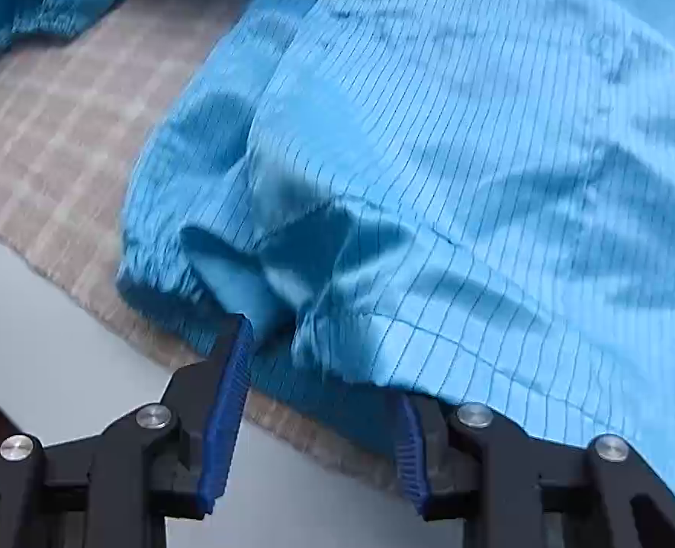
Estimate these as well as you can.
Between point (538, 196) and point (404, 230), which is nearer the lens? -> Point (404, 230), it seems.
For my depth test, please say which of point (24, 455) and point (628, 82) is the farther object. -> The more distant is point (628, 82).
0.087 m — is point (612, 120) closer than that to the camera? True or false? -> False.
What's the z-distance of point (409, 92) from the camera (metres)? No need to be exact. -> I'd estimate 0.20 m.
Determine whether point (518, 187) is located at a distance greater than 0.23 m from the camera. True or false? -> False.
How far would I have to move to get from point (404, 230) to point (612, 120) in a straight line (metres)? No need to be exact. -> That's roughly 0.13 m.
